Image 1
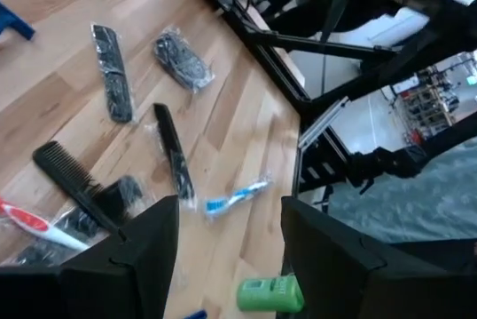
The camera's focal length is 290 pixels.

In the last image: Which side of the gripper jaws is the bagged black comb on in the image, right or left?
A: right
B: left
B
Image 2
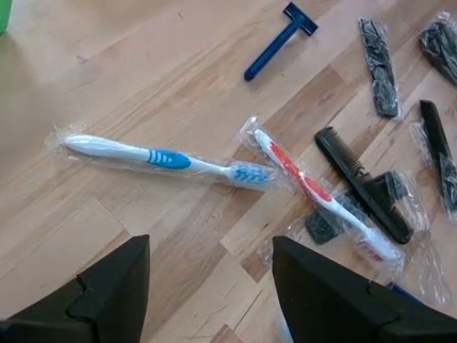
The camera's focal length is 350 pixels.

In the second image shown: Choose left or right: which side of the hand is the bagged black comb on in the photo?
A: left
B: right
B
